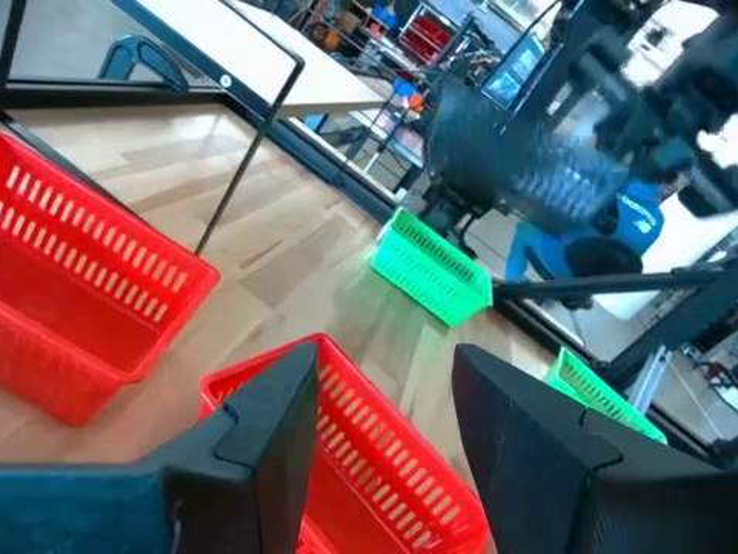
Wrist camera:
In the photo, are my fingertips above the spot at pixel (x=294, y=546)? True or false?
True.
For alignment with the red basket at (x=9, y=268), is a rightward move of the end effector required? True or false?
False
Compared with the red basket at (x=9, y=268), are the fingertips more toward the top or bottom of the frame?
The fingertips are nearer the bottom of the frame than the red basket at (x=9, y=268).
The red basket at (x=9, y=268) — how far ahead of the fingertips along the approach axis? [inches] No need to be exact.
Around 7 in to go.
